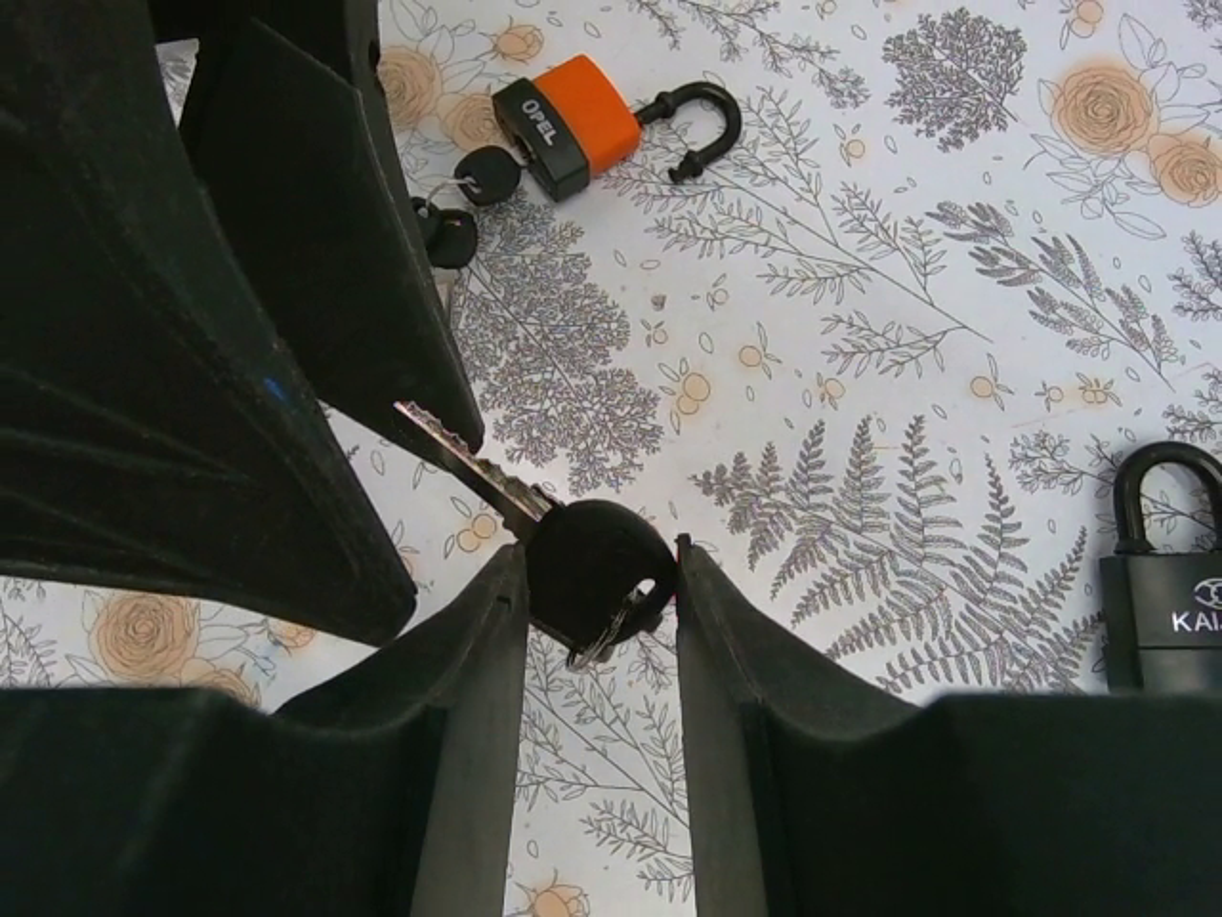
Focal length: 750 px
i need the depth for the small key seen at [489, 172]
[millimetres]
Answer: Approx. 285 millimetres.
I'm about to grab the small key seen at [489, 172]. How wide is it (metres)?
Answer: Approx. 0.023 metres.
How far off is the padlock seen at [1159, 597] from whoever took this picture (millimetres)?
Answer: Approx. 247 millimetres.
